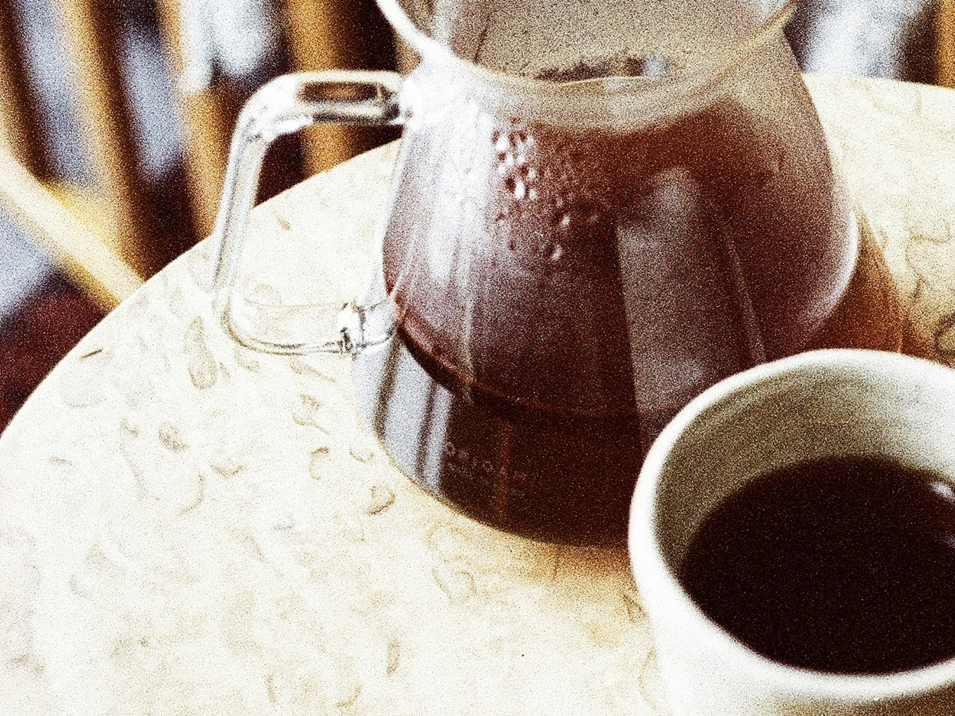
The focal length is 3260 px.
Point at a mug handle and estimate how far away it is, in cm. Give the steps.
Location: (244, 194)
Endpoints: (285, 352), (311, 74)
Size in the image = sqrt((311 - 285)**2 + (352 - 74)**2) = 279 px
Real size ~ 5.8 cm
Depth = focal length * real size / size in the image = 3260 * 5.8 / 279 = 67.8 cm
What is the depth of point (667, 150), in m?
0.649
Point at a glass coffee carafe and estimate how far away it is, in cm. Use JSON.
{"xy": [579, 159], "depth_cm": 64.8}
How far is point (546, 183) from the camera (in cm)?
65.1
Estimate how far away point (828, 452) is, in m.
0.651
